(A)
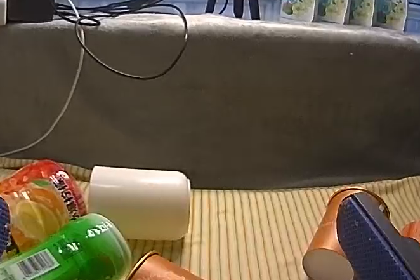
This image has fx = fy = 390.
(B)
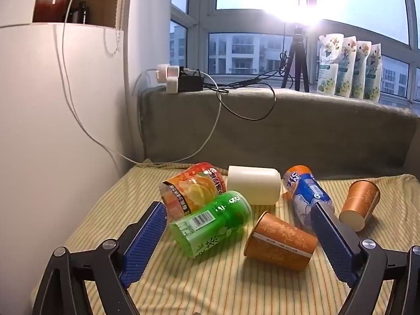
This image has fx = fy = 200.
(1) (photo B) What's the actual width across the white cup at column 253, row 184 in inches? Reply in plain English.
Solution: About 2.7 in across.
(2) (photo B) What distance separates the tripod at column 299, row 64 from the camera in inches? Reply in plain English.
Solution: Estimated at 20.7 in.
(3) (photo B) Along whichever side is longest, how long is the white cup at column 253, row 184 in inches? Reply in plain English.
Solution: It measures roughly 3.8 in.
